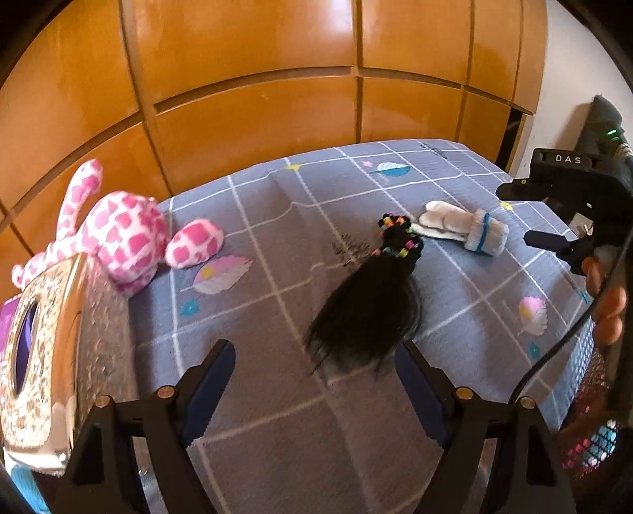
Can you see a grey checked bedspread? Return a boolean. Answer: True
Locate the black hair extension with one point. Answer: (372, 308)
What's the camera depth reading for the spot at pixel (284, 298)? I need it in centimeters. Answer: 22.0
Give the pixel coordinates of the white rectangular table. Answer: Not found
Compare the depth of the blue-banded cuff and the spot at pixel (144, 237); which is closer to the camera? Answer: spot at pixel (144, 237)
